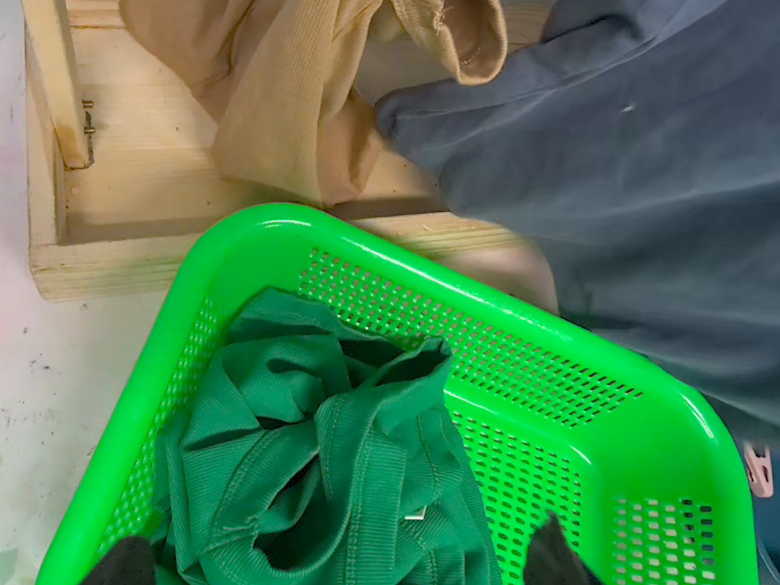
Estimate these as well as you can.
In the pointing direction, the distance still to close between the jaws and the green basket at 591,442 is 0.237 metres.
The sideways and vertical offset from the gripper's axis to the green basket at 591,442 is 0.194 metres right and 0.229 metres down.
